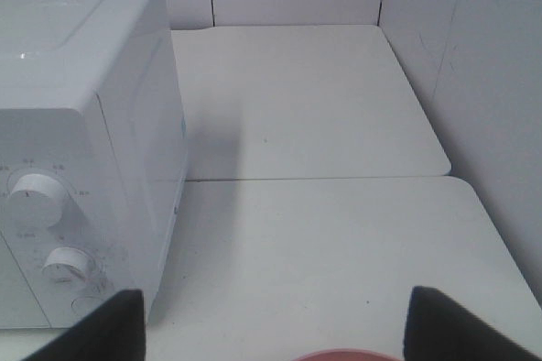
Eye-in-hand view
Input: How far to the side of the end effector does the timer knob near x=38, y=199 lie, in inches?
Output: Looks like 6.3 in to the left.
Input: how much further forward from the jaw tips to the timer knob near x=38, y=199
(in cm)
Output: The timer knob near x=38, y=199: 20.4 cm.
